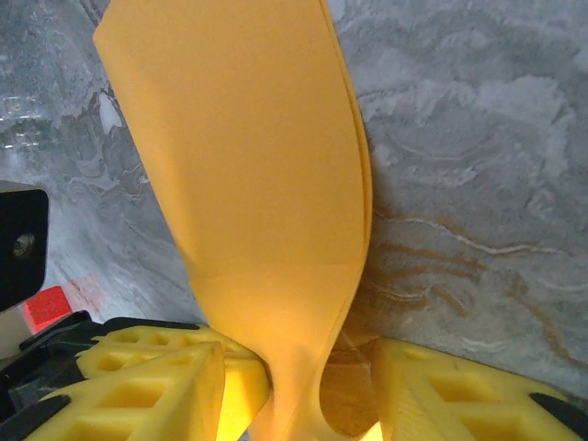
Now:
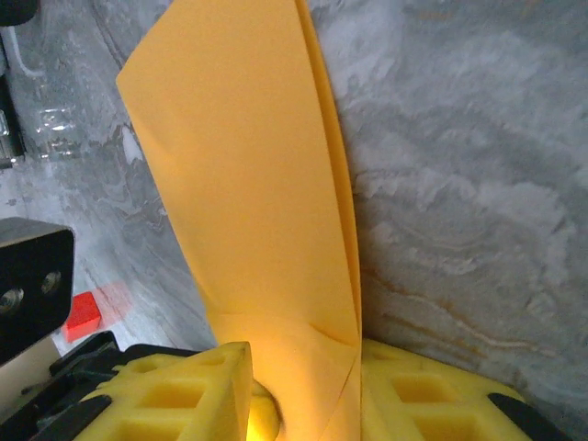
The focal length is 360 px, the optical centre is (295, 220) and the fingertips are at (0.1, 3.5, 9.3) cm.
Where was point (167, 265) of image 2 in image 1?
[147, 238]
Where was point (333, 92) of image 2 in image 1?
[330, 16]
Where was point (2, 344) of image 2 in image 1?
out of view
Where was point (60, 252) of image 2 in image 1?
[33, 213]
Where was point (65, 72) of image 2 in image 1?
[34, 43]
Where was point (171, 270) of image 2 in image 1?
[151, 243]
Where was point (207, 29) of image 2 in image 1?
out of view
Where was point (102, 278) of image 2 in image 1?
[73, 269]
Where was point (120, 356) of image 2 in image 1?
[99, 328]
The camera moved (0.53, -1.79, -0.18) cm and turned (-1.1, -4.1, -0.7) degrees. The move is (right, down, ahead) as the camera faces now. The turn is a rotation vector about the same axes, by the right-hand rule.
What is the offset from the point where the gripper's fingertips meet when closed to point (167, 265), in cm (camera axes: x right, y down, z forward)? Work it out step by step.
Same point in image 1: (147, 238)
Lens distortion: small
With the camera's turn undone = (147, 238) rotated by (1.1, 4.1, 0.7) degrees = (176, 229)
Parallax in y = 229 - 265 = -36 px
Pixels from centre = 229 - 220 = 9 px
Depth = (focal length · move down - pixels from centre · move ahead) / parallax = (360 · (-1.79) - 9 · (-0.18)) / (-36) = (-644.4 - (-1.62)) / (-36) = -642.78 / (-36) = 17.9 cm
Right of the camera = (x - centre x) · depth / focal length = (167 - 295) · 17.9 / 360 = -6.4 cm
Down from the camera = (y - centre y) · depth / focal length = (265 - 220) · 17.9 / 360 = 2.2 cm
Offset = (right, down, depth) - fingertips = (-6.4, 2.2, 17.9) - (0.1, 3.5, 9.3) = (-6.5, -1.3, 8.6) cm
Between the fingers? no
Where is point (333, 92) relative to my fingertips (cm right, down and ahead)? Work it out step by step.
Same point in image 1: (330, 16)
Lens distortion: small
With the camera's turn undone = (330, 16) rotated by (1.1, 4.1, 0.7) degrees = (359, 5)
Parallax in y = 5 - 92 = -87 px
Pixels from centre = 5 - 220 = -215 px
Depth = (focal length · move down - pixels from centre · move ahead) / parallax = (360 · (-1.79) - (-215) · (-0.18)) / (-87) = (-644.4 - 38.7) / (-87) = -683.1 / (-87) = 7.9 cm
Right of the camera = (x - centre x) · depth / focal length = (333 - 295) · 7.9 / 360 = 0.8 cm
Down from the camera = (y - centre y) · depth / focal length = (92 - 220) · 7.9 / 360 = -2.8 cm
Offset = (right, down, depth) - fingertips = (0.8, -2.8, 7.9) - (0.1, 3.5, 9.3) = (0.7, -6.3, -1.4) cm
Between the fingers? no
